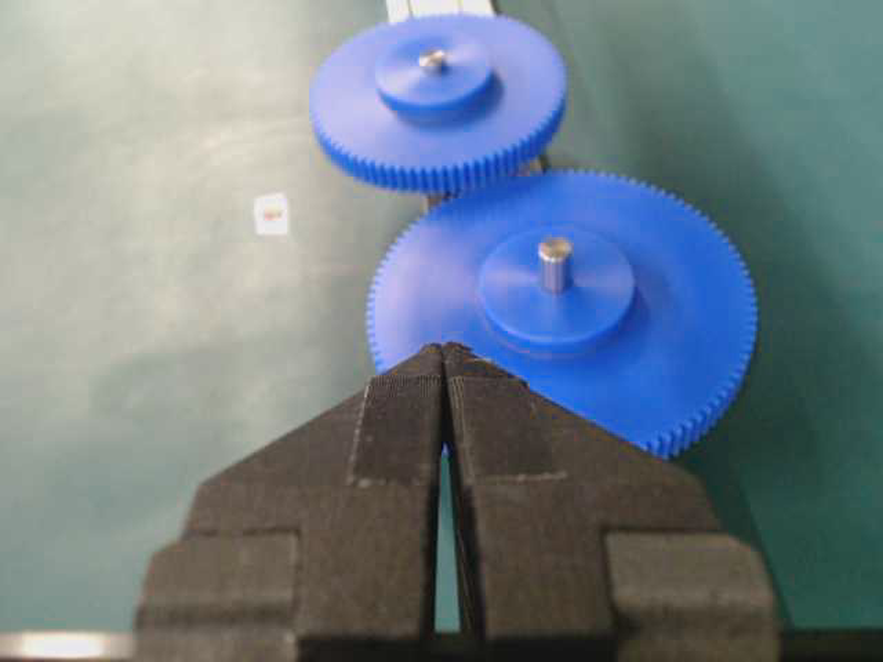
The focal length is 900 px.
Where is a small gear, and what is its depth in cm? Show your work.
Pixel: (436, 104)
Opposite edges: (309, 103), (563, 103)
Size in pixels = 563 - 309 = 254 px
Actual size ≈ 12.2 cm
Depth = focal length × actual size / size in pixels = 900 × 12.2 / 254 = 43.2 cm
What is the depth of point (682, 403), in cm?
32.4
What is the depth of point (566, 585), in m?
0.078
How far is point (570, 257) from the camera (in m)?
0.358
